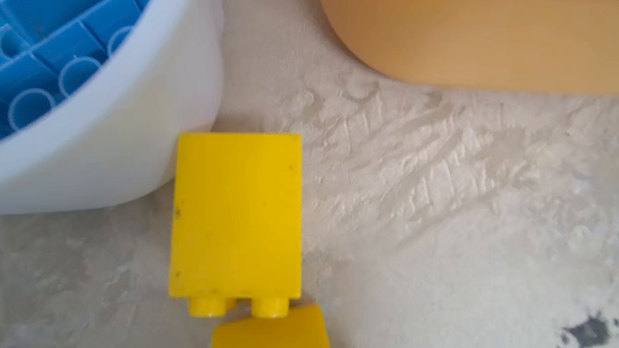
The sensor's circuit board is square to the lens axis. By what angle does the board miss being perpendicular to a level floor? roughly 74°
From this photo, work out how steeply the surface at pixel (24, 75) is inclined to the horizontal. roughly 68°
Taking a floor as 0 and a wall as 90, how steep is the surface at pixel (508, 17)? roughly 79°
